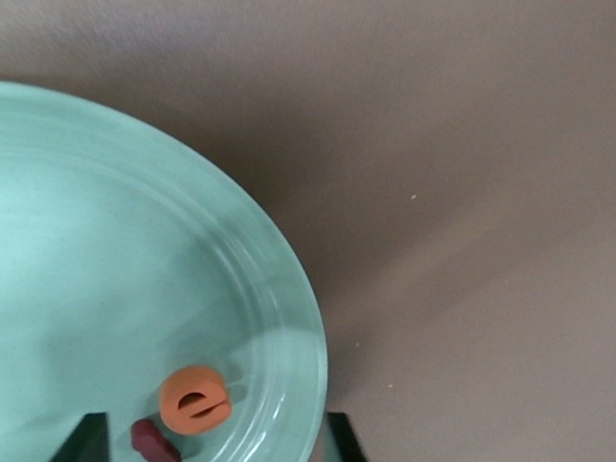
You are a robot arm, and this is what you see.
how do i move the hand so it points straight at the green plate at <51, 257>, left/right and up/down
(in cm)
left 5.0 cm, up 6.1 cm

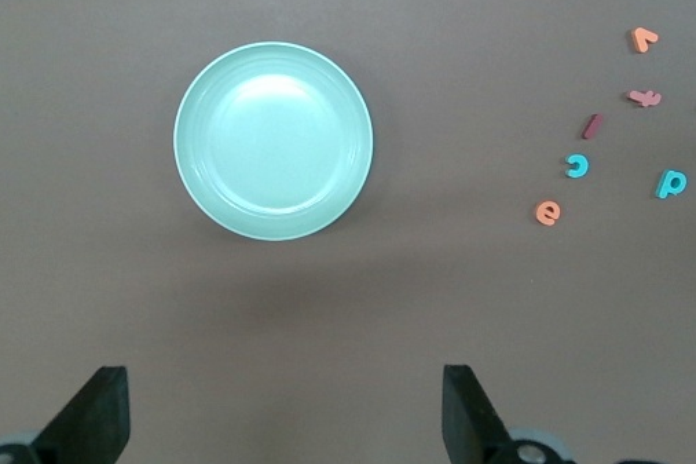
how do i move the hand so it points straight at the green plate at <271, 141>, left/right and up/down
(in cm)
left 4.1 cm, up 6.3 cm

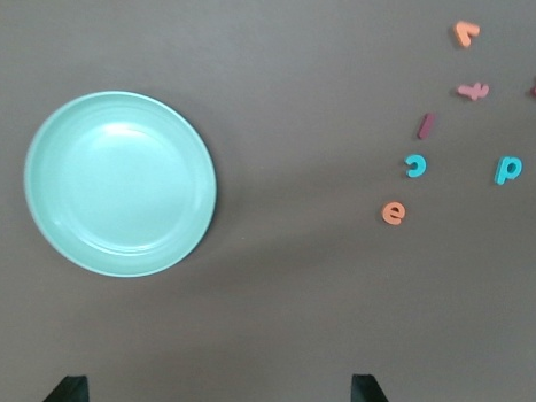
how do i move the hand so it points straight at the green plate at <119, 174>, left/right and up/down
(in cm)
left 13.0 cm, up 8.0 cm

